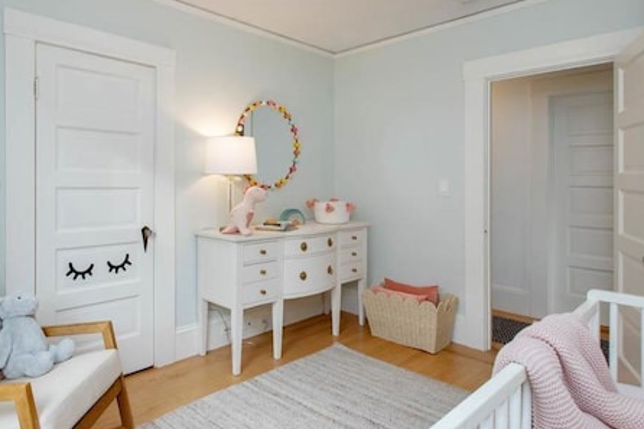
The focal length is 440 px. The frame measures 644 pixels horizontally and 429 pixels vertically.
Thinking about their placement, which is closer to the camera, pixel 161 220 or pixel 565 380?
pixel 565 380

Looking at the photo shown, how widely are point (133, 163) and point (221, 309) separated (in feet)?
3.88

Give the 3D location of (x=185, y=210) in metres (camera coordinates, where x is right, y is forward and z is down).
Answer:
(-0.90, 2.75, -0.03)

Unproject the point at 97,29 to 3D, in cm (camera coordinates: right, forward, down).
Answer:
(-125, 221, -103)

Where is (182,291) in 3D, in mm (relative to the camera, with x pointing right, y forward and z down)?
(-913, 2773, 493)

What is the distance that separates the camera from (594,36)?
103 inches

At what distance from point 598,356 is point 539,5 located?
2301mm

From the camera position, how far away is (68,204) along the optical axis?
2189 mm

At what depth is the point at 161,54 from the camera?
98.8 inches

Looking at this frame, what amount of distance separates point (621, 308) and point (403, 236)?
1379mm

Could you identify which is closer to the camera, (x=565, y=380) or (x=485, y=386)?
(x=485, y=386)

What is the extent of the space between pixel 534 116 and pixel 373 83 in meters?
1.46

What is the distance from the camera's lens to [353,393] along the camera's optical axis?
96.6 inches

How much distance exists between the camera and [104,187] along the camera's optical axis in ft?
7.63

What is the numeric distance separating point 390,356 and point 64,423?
2.06 meters

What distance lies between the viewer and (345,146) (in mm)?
3812

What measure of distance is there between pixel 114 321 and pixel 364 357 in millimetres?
1572

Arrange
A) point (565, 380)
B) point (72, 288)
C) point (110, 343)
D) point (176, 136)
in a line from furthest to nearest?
point (176, 136) → point (72, 288) → point (110, 343) → point (565, 380)

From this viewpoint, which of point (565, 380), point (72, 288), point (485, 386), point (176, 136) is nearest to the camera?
point (485, 386)

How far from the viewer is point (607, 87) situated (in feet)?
12.0

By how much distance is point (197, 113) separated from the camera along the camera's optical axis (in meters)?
2.76

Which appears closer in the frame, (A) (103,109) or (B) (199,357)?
(A) (103,109)

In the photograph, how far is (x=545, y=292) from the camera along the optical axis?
403 centimetres
